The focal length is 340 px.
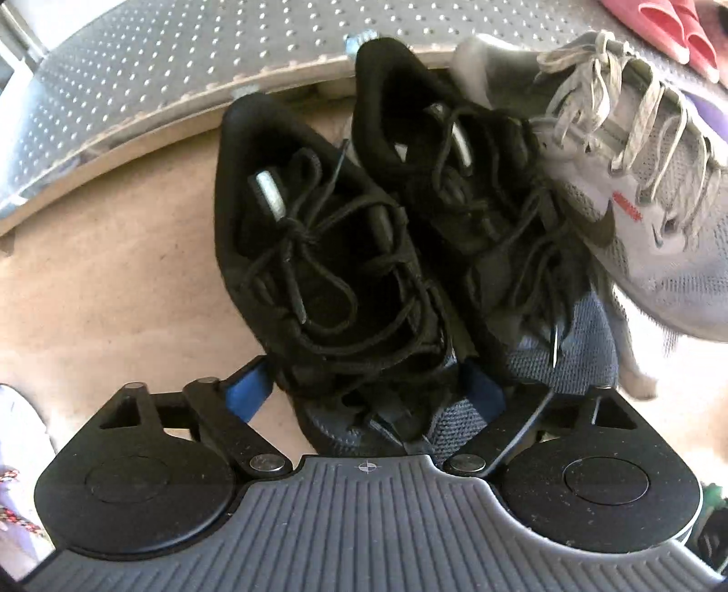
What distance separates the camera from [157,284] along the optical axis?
222mm

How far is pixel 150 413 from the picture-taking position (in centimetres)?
7.0

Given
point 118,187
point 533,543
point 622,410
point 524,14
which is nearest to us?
point 533,543

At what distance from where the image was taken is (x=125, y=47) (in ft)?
0.67

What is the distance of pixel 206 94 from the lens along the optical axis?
0.19m

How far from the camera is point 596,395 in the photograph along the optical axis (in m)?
0.08

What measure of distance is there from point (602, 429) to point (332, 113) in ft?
0.75

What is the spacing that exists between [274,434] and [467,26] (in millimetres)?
319

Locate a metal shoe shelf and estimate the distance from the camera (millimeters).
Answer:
(159, 78), 199 millimeters

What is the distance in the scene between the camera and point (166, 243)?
8.99 inches

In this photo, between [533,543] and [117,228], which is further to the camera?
[117,228]

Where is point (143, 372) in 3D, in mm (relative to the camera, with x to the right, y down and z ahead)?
(-170, 64, 209)

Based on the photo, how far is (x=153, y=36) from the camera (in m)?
0.20

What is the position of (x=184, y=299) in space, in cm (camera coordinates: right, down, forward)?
(-13.2, 0.9, 21.9)

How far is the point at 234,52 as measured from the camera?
0.645 ft

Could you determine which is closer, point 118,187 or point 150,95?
point 150,95

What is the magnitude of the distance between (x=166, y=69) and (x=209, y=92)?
2.76 inches

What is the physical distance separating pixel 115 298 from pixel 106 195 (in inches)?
4.15

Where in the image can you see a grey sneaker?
[637,205]
